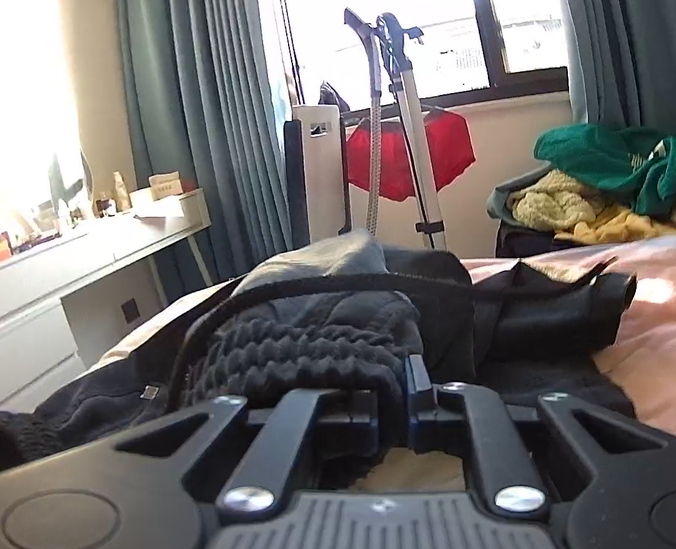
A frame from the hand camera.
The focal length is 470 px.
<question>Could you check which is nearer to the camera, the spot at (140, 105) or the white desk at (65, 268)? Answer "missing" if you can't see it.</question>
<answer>white desk at (65, 268)</answer>
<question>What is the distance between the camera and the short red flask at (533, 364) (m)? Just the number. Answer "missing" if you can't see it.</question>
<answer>missing</answer>
